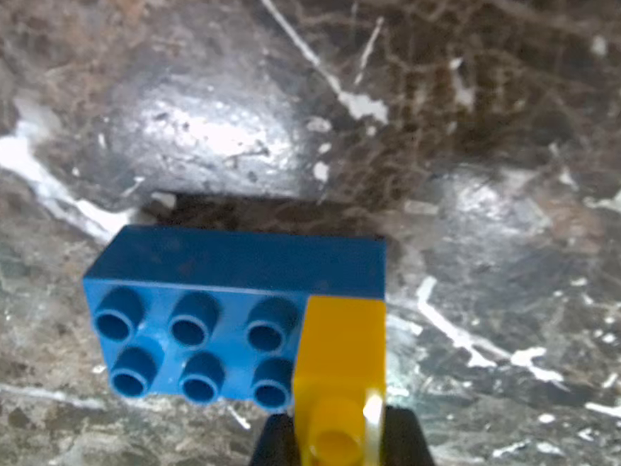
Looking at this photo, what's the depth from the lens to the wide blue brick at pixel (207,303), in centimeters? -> 10 cm.
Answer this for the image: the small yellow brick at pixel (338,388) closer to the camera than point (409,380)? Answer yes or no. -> Yes.
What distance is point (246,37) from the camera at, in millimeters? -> 92 mm.
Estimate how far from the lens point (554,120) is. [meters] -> 0.09 m.
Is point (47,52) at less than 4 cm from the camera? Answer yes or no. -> No.
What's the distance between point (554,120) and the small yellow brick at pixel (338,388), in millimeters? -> 64 mm.
